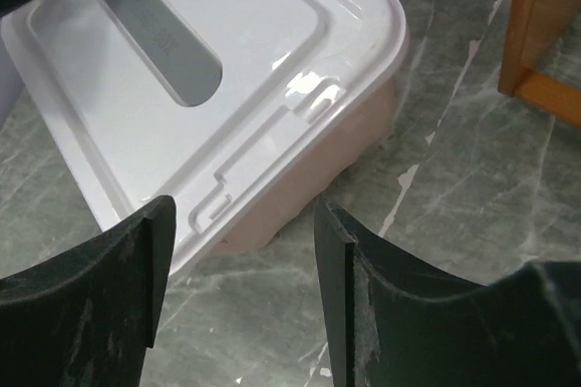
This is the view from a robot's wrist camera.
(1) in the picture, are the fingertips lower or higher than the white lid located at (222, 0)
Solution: lower
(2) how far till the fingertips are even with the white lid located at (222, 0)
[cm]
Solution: 16.2
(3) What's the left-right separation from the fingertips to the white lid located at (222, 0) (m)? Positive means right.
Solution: -0.019
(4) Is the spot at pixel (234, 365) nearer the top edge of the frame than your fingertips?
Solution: no
